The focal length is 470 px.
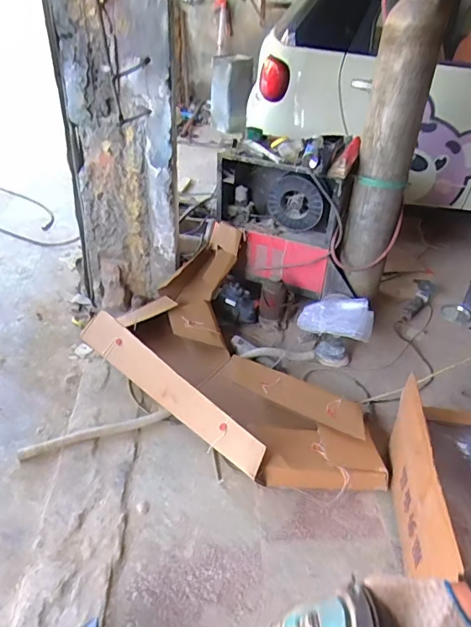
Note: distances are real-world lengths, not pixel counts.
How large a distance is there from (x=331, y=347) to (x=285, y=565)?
2.938 ft

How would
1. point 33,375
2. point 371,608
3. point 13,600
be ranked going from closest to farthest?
point 371,608 < point 13,600 < point 33,375

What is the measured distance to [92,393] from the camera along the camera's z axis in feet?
5.998

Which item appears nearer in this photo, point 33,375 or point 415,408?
point 415,408

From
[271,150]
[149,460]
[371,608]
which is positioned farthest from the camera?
[271,150]

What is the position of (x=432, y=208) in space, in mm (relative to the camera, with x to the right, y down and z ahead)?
(1106, -592, 2663)

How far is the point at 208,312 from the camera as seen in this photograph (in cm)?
208.1

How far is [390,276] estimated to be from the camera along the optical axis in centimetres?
255.1

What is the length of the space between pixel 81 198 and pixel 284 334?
1.083m

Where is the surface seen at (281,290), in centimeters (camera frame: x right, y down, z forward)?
(20.8, -10.5, 215.7)

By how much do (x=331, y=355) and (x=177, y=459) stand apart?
783 millimetres

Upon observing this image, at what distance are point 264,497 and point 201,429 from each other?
300 mm

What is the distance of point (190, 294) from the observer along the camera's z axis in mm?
2126

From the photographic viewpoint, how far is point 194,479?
1585mm

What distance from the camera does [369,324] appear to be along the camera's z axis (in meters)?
1.881

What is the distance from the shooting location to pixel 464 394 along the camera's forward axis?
1.884 metres

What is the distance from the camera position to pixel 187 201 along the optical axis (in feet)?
9.100

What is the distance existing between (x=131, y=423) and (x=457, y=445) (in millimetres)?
1093

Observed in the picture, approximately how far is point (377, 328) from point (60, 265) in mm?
1697

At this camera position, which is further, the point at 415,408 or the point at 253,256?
the point at 253,256

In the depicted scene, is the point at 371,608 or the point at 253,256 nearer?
the point at 371,608

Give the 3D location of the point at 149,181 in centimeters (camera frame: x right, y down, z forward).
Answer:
(-36.4, -55.9, 200.5)

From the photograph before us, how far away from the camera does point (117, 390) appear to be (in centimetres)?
185.1
